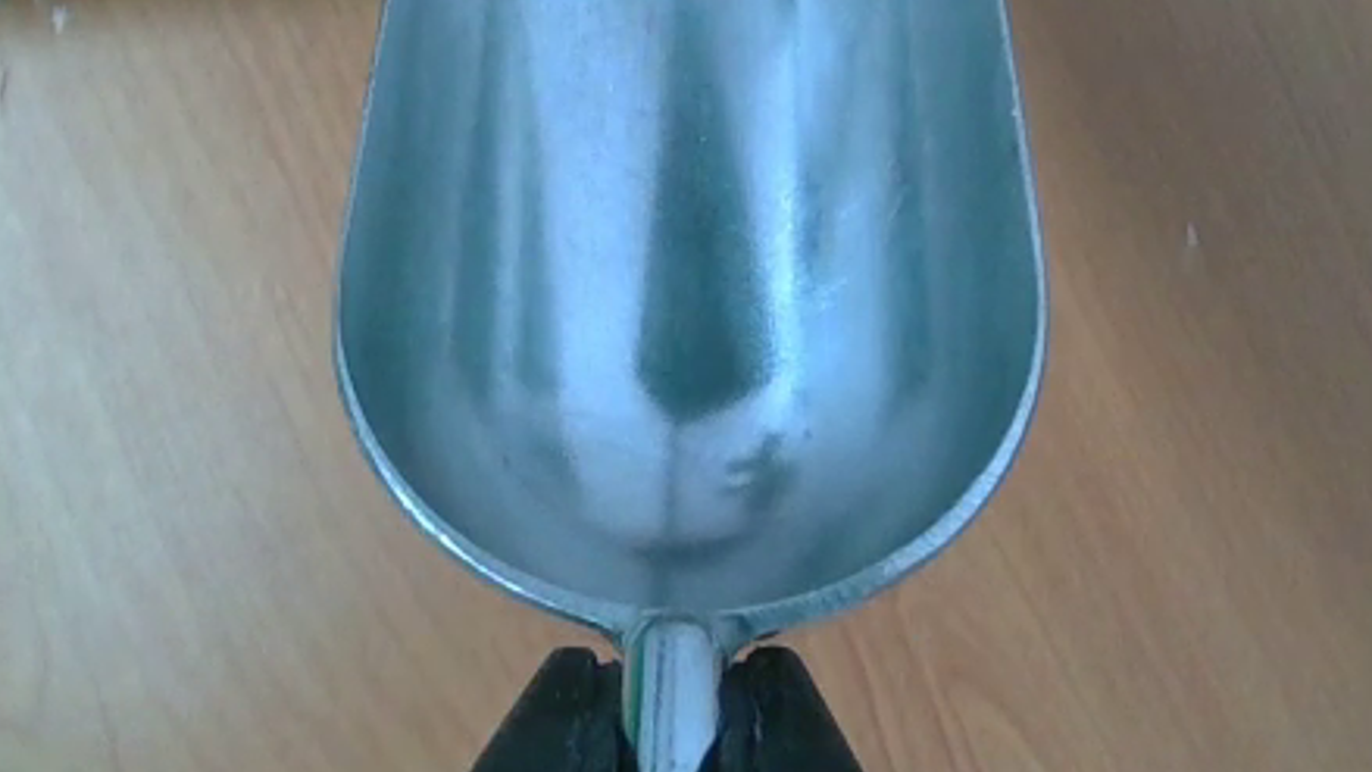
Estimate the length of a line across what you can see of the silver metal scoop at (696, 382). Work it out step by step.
Actual size ≈ 5.5 cm
Opposite edges: (342, 382), (1036, 382)
Size in the image = 1036 − 342 = 694 px
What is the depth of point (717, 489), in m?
0.109
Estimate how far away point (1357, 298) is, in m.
0.255
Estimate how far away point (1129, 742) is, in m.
0.259
